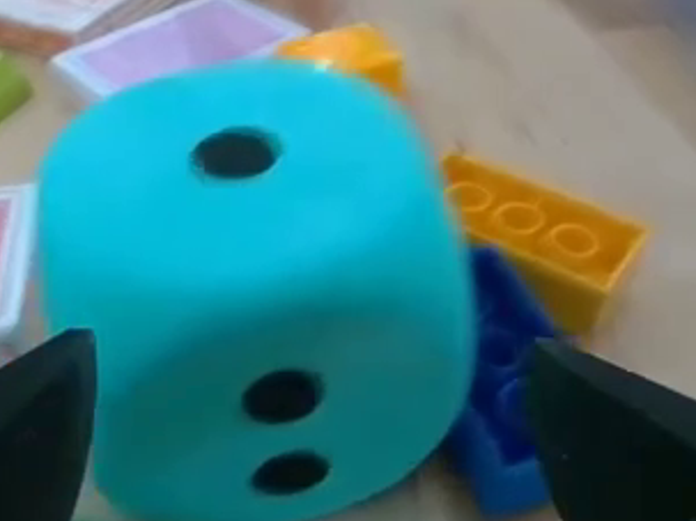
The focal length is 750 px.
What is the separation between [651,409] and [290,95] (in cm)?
9.6

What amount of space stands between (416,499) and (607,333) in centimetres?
7.7

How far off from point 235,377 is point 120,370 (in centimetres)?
2.0

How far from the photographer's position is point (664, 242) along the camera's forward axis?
250 millimetres

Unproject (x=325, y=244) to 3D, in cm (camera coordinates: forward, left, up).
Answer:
(12.5, 0.4, 0.3)

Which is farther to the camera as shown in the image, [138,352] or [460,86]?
[460,86]

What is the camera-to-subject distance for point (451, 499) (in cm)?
18.2

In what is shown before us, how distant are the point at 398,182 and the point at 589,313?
0.093 metres

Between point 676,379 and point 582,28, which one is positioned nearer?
point 676,379

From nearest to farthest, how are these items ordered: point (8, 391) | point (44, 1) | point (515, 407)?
1. point (8, 391)
2. point (515, 407)
3. point (44, 1)

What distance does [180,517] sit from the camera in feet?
0.510

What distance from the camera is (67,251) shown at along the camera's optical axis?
5.04 inches

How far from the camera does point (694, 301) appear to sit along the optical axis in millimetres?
231

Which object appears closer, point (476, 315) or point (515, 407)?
point (515, 407)

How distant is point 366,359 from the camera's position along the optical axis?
0.445 feet

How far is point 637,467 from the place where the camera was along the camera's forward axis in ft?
0.283

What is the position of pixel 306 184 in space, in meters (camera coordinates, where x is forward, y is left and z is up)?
(0.134, 0.008, 0.014)

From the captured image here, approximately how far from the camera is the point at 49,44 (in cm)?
32.2

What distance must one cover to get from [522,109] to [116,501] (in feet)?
0.728

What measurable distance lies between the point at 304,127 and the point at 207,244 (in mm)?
35

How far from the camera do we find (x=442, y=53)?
335 millimetres

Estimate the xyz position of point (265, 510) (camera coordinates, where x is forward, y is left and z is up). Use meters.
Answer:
(0.161, 0.018, -0.054)

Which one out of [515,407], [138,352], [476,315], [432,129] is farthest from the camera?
[432,129]
